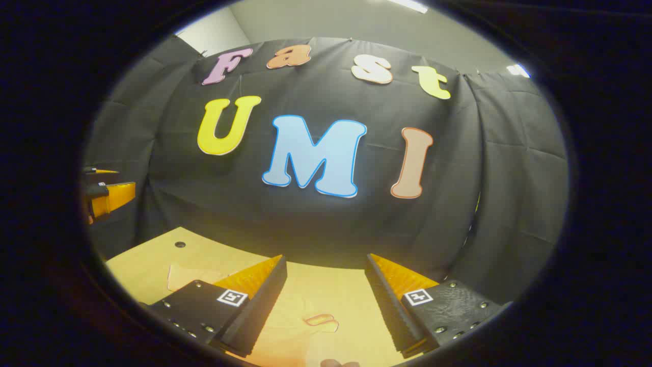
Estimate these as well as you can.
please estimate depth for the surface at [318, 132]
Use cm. 54.8cm
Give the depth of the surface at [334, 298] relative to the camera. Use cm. 42.0cm
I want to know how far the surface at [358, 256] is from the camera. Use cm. 61.5cm
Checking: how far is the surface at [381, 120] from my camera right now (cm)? 54.2cm
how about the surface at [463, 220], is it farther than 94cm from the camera no
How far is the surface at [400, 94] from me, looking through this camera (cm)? 52.2cm
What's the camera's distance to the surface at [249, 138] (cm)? 54.9cm
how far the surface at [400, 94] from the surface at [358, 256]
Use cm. 78.5cm
